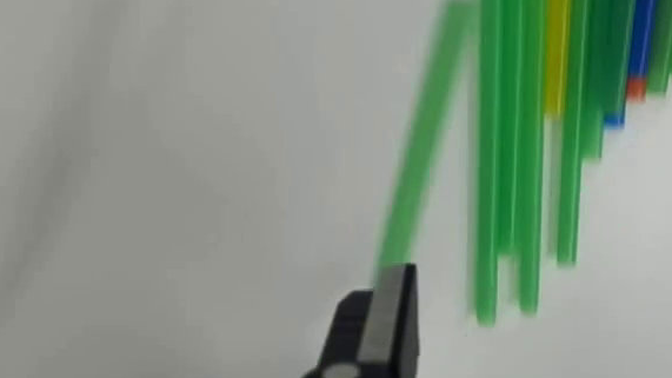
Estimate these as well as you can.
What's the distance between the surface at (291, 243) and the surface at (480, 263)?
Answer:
7.2 cm
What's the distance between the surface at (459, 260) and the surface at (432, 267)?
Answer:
1.1 cm
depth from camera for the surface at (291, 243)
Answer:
29.3 cm
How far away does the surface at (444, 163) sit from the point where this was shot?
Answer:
28.8 cm
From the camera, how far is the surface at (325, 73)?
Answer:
26.9 cm
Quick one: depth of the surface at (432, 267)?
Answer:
30.5 cm
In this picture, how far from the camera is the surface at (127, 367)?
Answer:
30.5 cm
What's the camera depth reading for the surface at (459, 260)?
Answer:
30.5 cm
